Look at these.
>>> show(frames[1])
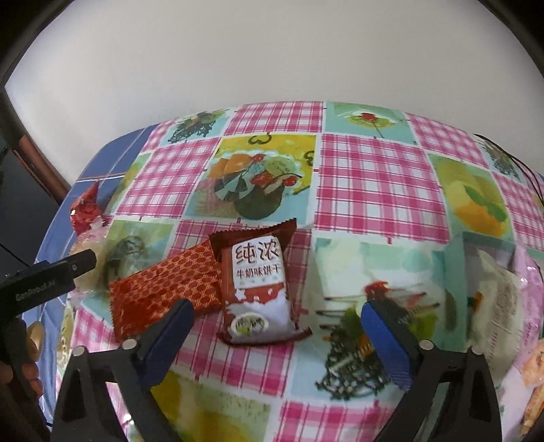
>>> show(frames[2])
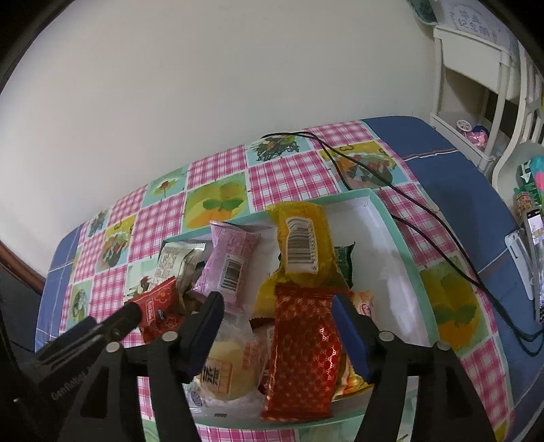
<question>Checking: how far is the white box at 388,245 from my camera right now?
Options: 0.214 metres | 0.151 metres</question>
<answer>0.214 metres</answer>
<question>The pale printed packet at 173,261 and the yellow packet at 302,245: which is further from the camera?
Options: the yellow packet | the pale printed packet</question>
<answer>the pale printed packet</answer>
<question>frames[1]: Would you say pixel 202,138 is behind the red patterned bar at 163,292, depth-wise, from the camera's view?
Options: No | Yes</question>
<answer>Yes</answer>
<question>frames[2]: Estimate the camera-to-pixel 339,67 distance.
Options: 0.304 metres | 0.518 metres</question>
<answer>0.304 metres</answer>
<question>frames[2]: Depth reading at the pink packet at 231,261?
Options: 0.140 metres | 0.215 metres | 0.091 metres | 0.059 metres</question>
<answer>0.215 metres</answer>
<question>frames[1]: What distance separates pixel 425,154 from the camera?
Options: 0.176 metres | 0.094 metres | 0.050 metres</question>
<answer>0.176 metres</answer>
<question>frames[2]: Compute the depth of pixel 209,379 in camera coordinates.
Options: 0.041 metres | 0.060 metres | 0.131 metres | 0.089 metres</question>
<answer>0.131 metres</answer>
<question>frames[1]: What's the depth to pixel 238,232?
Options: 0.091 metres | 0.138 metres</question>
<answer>0.138 metres</answer>
